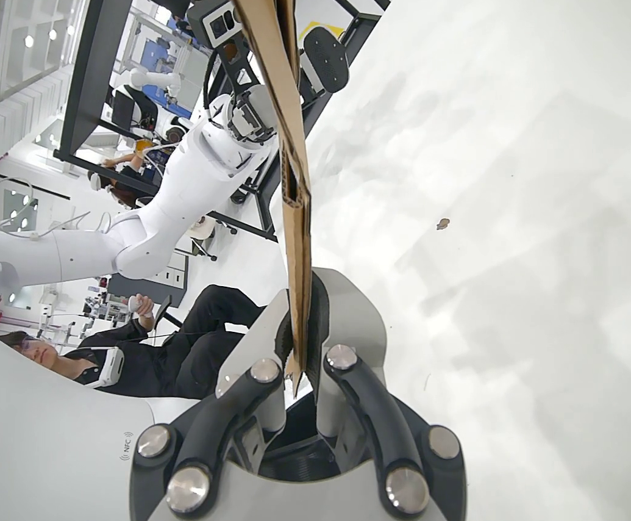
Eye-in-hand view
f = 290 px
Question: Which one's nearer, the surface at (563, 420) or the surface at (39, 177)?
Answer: surface at (563, 420)

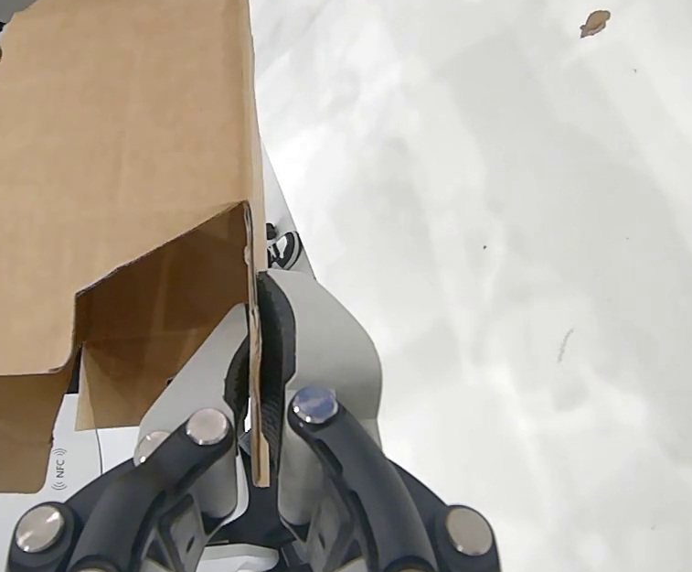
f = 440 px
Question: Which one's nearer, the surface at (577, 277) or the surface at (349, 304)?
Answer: surface at (577, 277)

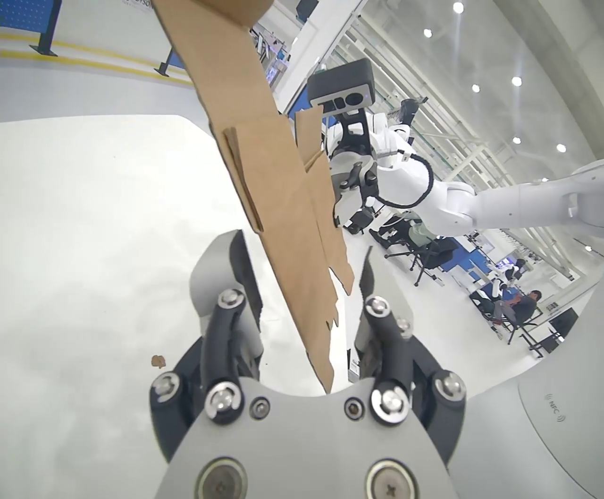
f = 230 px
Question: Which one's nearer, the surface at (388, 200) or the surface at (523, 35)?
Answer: surface at (388, 200)

